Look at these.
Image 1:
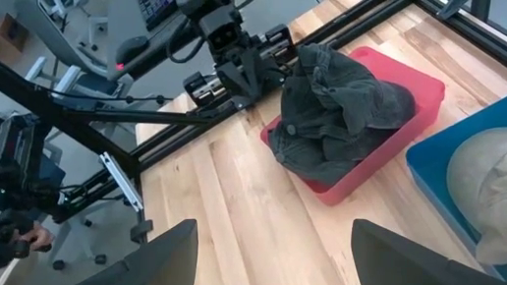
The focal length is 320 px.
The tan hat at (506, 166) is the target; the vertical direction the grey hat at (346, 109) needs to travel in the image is down.
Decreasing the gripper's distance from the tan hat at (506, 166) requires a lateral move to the right.
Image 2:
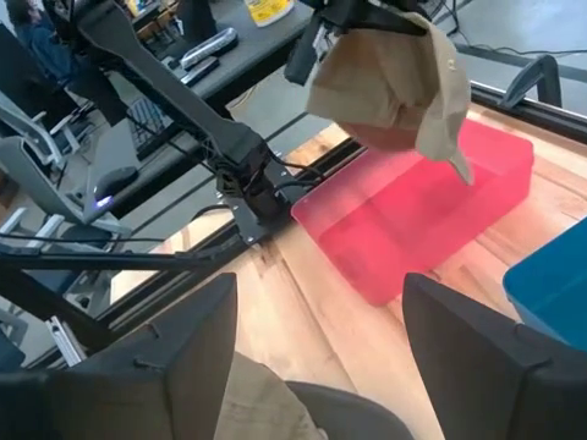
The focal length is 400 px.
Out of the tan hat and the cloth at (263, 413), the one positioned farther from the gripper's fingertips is the tan hat.
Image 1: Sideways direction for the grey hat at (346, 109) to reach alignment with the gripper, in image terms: left.
